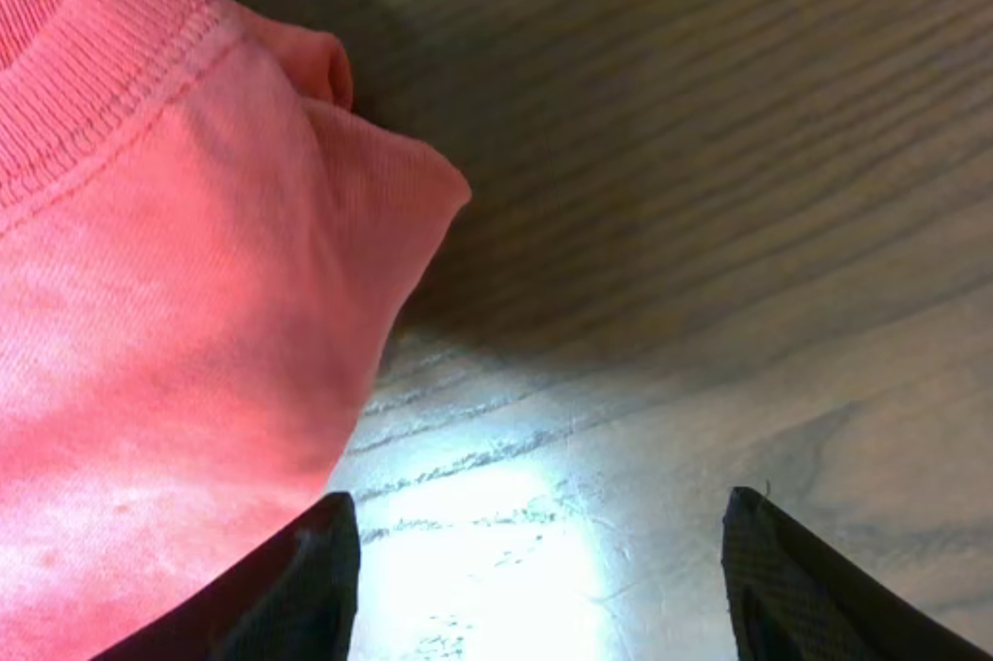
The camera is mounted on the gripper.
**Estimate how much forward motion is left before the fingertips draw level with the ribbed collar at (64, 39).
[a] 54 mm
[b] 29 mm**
b

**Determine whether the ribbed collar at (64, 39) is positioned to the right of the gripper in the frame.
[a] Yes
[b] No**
b

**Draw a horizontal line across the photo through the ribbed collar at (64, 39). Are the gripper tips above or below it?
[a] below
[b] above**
a

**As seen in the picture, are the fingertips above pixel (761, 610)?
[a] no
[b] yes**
b

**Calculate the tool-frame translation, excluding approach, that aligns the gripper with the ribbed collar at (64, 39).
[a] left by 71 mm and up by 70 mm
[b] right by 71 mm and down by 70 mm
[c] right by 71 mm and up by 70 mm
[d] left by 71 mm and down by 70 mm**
a

